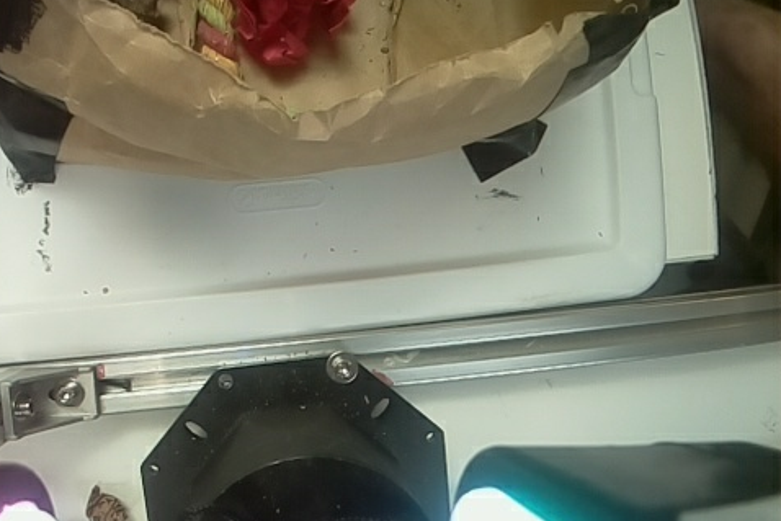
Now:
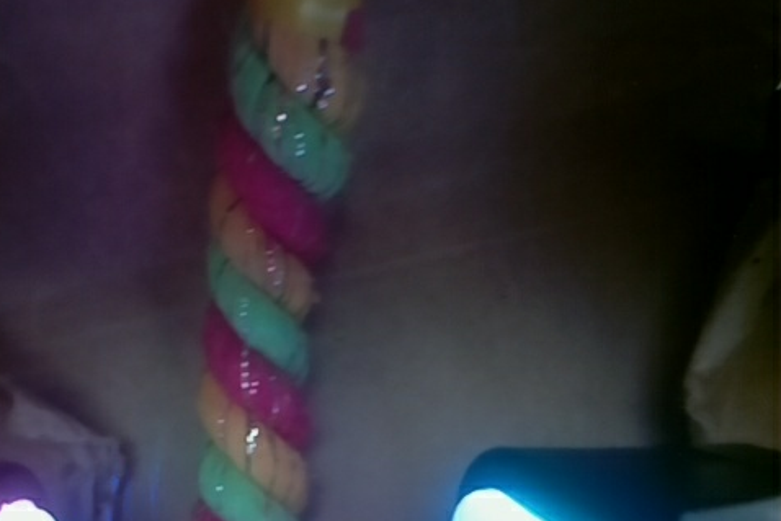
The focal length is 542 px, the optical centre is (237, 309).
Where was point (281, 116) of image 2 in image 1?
out of view
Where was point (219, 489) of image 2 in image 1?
out of view
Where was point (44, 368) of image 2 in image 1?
out of view
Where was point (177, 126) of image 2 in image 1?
out of view
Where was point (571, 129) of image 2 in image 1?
out of view
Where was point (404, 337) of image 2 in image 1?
out of view
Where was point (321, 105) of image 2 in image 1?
out of view
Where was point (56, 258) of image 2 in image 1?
out of view
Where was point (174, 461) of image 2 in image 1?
out of view
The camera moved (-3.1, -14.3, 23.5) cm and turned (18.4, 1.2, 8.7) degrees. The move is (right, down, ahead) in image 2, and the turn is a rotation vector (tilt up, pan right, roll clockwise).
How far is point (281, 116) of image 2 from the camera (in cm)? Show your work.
In image 1: out of view, so can't triangulate
Depth by eye ≈ 6.4 cm
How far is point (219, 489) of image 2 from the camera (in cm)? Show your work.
In image 1: out of view, so can't triangulate
Depth by eye ≈ 8.2 cm
